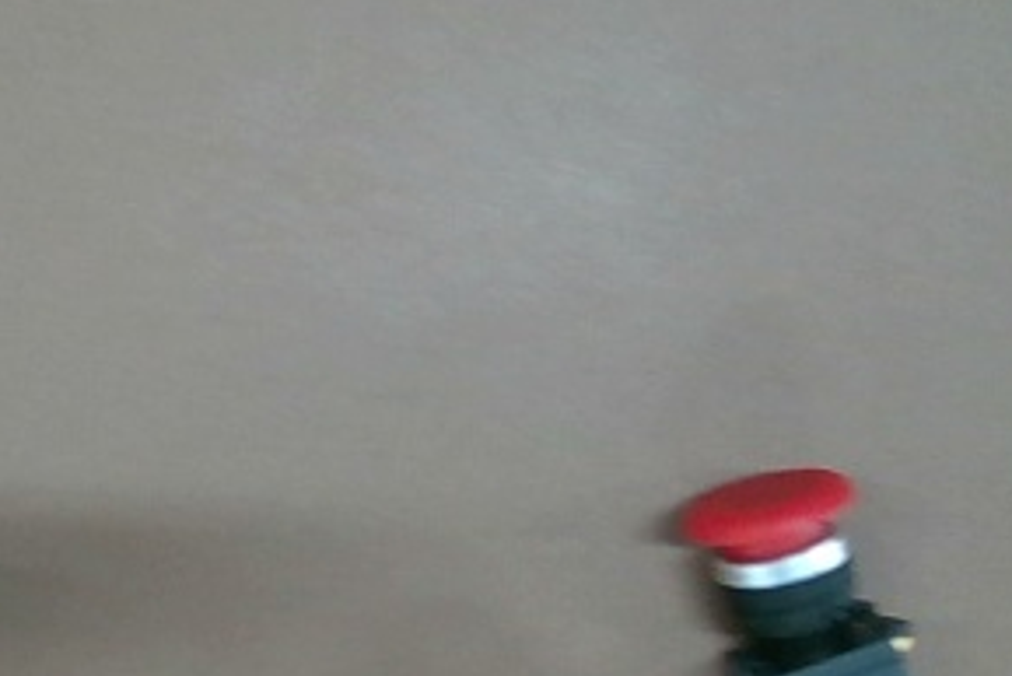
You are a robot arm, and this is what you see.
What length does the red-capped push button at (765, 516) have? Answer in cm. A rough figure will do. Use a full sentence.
The real-world length of the red-capped push button at (765, 516) comes to approximately 4 centimetres.
